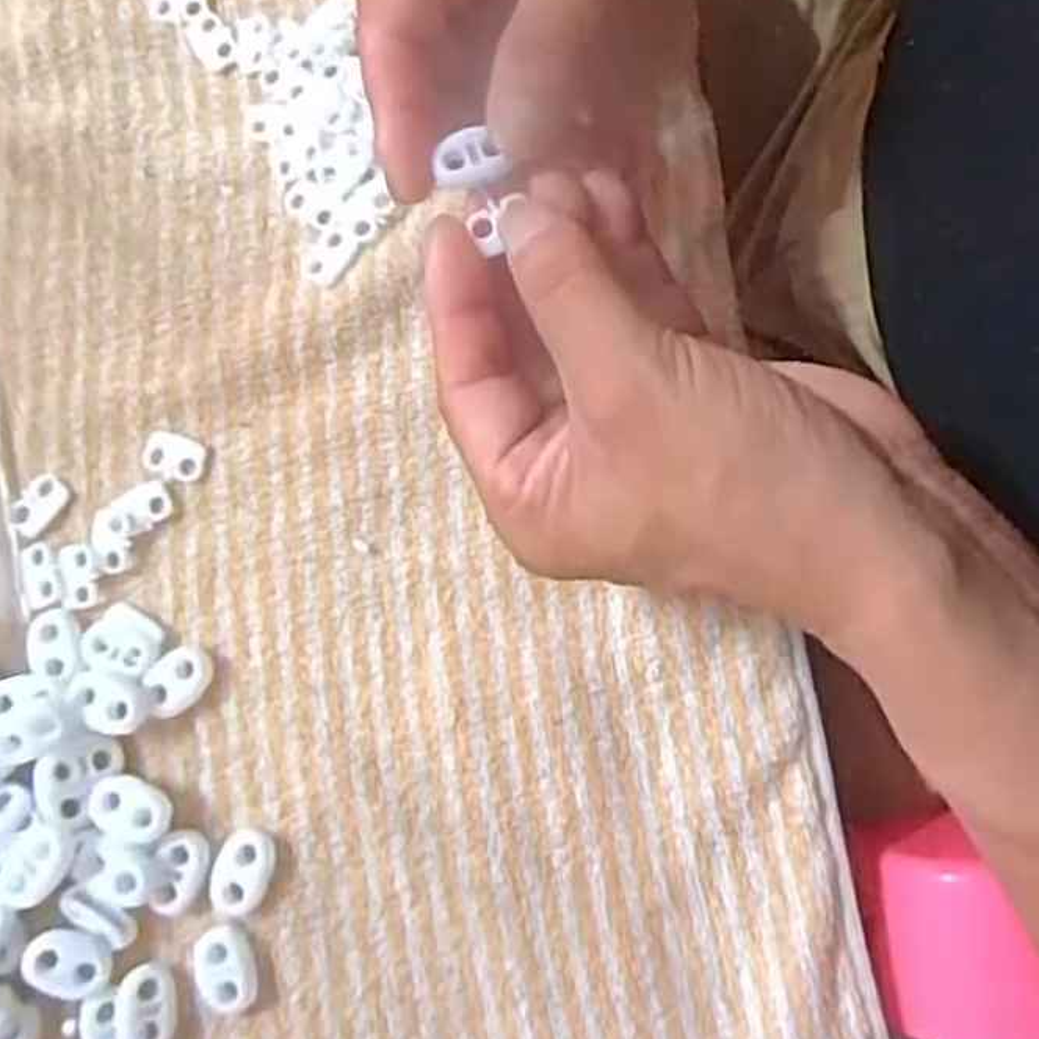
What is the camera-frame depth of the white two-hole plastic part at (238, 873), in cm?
29.9
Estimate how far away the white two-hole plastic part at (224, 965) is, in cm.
29.5
